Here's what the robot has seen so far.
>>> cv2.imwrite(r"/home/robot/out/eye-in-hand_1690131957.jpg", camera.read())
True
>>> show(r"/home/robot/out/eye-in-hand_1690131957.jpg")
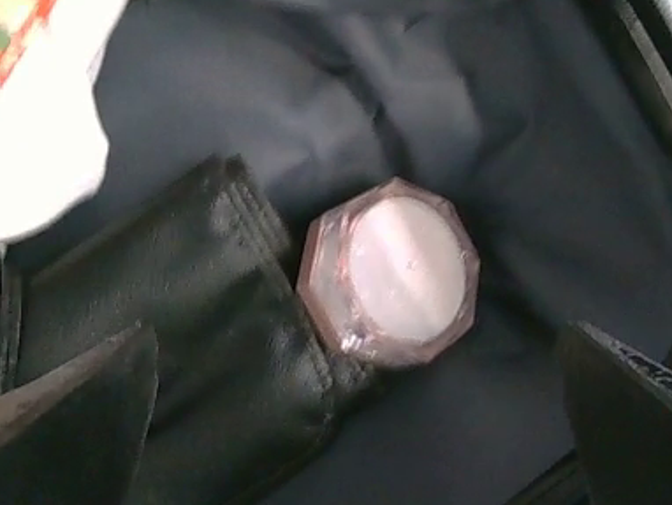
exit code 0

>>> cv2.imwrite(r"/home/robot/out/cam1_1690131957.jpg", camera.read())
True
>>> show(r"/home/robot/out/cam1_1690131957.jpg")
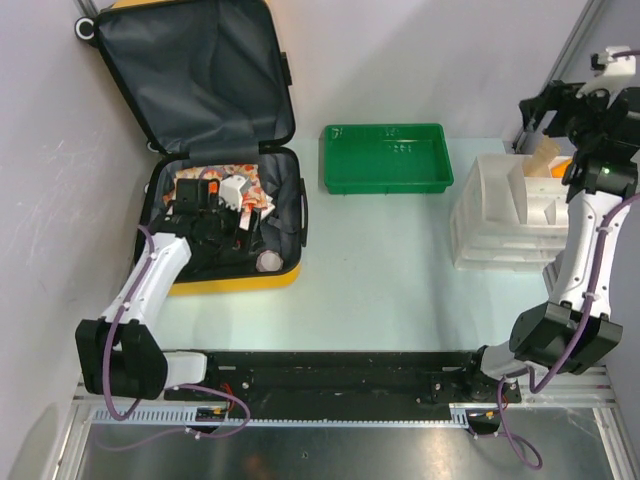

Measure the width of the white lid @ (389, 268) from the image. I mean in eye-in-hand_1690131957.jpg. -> 6.8 cm
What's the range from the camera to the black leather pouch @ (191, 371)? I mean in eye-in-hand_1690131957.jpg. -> 25.2 cm
